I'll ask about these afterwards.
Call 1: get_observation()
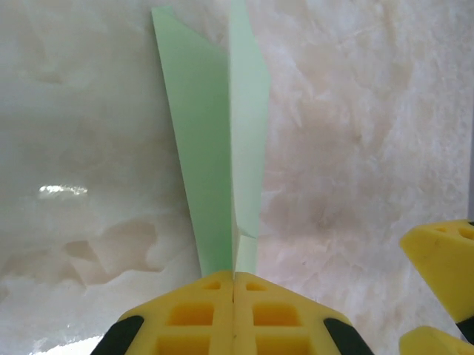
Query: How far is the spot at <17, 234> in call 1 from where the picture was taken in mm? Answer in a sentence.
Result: The distance from the camera to the spot at <17, 234> in call 1 is 109 mm.
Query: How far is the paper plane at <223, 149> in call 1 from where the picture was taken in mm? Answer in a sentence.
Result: The paper plane at <223, 149> in call 1 sits 167 mm from the camera.
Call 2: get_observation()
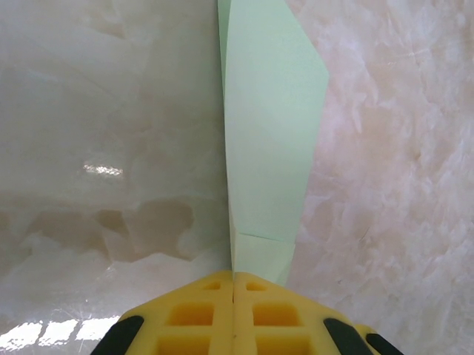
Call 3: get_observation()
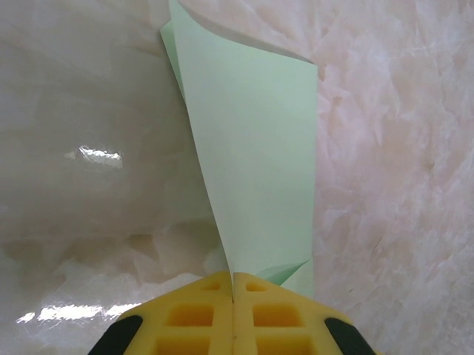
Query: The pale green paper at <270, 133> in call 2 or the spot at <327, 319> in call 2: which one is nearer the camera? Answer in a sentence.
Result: Of the pale green paper at <270, 133> in call 2 and the spot at <327, 319> in call 2, nearest the camera position is the spot at <327, 319> in call 2.
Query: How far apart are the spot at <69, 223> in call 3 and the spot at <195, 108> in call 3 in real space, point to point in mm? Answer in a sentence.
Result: Measured point to point, the spot at <69, 223> in call 3 and the spot at <195, 108> in call 3 are 63 mm apart.
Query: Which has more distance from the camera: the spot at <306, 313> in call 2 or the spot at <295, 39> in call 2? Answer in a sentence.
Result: Depth comparison of the spot at <295, 39> in call 2 and the spot at <306, 313> in call 2: the farther is the spot at <295, 39> in call 2.
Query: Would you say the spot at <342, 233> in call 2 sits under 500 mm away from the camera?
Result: Yes
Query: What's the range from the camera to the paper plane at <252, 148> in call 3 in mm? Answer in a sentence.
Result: The distance between the lens and the paper plane at <252, 148> in call 3 is 137 mm.
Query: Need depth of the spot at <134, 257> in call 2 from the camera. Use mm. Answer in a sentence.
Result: In camera coordinates, the spot at <134, 257> in call 2 has a depth of 119 mm.
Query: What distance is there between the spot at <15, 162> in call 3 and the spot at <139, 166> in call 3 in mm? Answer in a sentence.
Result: Going straight from the spot at <15, 162> in call 3 to the spot at <139, 166> in call 3 covers 37 mm.
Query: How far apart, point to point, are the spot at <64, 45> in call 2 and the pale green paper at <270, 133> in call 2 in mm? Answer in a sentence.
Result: Measured point to point, the spot at <64, 45> in call 2 and the pale green paper at <270, 133> in call 2 are 95 mm apart.
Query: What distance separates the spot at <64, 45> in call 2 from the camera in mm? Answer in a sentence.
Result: Along the camera's viewing axis, the spot at <64, 45> in call 2 is 98 mm out.
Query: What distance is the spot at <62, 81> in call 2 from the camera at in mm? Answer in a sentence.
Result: The spot at <62, 81> in call 2 appears at a camera distance of 99 mm.
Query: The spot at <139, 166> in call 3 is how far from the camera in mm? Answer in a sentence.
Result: The range from the camera to the spot at <139, 166> in call 3 is 105 mm.
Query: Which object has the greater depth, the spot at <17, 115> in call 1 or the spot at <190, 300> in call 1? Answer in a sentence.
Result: Of the spot at <17, 115> in call 1 and the spot at <190, 300> in call 1, the camera is farther from the spot at <17, 115> in call 1.
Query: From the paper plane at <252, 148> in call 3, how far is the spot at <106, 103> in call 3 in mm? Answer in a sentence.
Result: The 3D distance between the paper plane at <252, 148> in call 3 and the spot at <106, 103> in call 3 comes to 66 mm.
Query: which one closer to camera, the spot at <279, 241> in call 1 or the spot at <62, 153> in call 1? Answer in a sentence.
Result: Between the spot at <279, 241> in call 1 and the spot at <62, 153> in call 1, the one more in the foreground is the spot at <62, 153> in call 1.
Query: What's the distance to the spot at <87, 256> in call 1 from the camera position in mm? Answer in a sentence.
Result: Relative to the camera, the spot at <87, 256> in call 1 sits at a depth of 125 mm.
